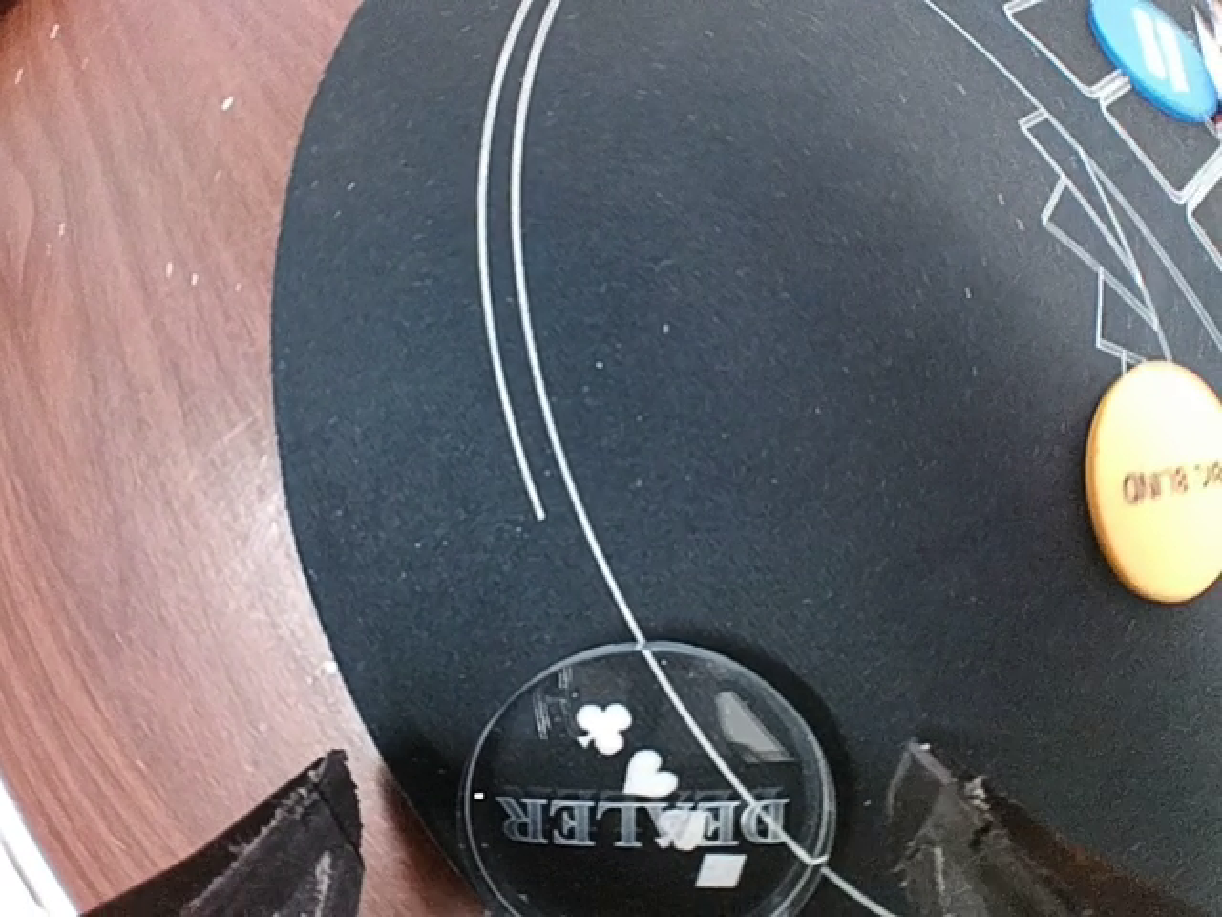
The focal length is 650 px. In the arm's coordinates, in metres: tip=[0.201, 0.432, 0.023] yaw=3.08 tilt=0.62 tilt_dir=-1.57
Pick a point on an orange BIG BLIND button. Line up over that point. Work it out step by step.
Orange BIG BLIND button: at (1156, 430)
Where the gripper would land: (632, 793)
Error right in the picture: about 0.108 m
Error up in the picture: about 0.058 m
Picture right, in the arm's axes = (cos(yaw), sin(yaw)) = (cos(3.08), sin(3.08)) = (-0.998, 0.062)
Picture up, in the arm's axes = (-sin(yaw), cos(yaw)) = (-0.062, -0.998)
Move = error right * picture right + error up * picture up = 0.108 * (-0.998, 0.062) + 0.058 * (-0.062, -0.998) = (-0.111, -0.051) m
New position = tip + move = (0.201, 0.432) + (-0.111, -0.051) = (0.090, 0.381) m
Distance to move = sqrt((-0.111)^2 + (-0.051)^2) = 0.122 m
Lined up already (within 0.02 m)? 0.122 >= 0.02, so no
